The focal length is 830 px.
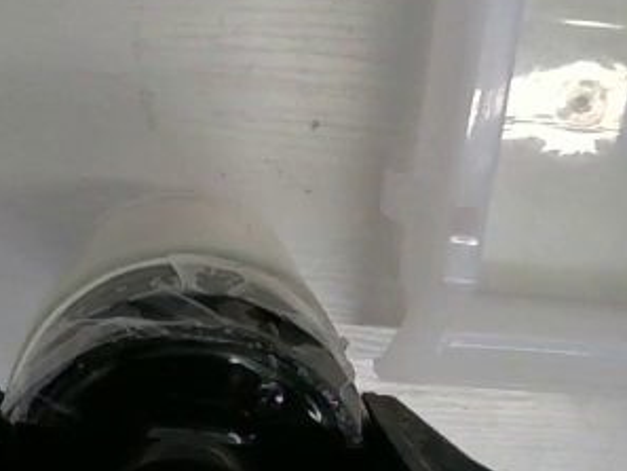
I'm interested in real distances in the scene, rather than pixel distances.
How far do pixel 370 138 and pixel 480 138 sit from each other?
0.257 feet

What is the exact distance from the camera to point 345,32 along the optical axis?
0.894 ft

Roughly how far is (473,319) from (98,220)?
0.408 feet

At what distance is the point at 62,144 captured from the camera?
26.7 cm

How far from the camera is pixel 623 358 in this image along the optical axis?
0.251 meters

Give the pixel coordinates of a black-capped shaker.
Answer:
(169, 256)

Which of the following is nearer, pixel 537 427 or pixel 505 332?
pixel 505 332

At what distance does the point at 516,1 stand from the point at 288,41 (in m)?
0.089

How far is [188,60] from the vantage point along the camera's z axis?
26.8 centimetres

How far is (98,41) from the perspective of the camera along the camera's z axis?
0.264 metres

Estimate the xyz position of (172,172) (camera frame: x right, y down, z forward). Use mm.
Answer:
(-47, -21, 273)

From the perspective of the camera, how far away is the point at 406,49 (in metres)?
0.275

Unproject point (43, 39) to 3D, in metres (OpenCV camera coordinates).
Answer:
(-0.086, -0.062, 0.262)

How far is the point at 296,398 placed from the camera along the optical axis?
11.3 centimetres

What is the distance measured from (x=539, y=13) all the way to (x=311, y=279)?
0.361ft

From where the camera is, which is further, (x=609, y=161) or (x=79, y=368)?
(x=609, y=161)

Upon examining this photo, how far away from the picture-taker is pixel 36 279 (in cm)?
27.3

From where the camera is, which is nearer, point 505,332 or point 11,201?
point 505,332

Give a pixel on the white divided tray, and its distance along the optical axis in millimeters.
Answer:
(476, 256), 207 millimeters
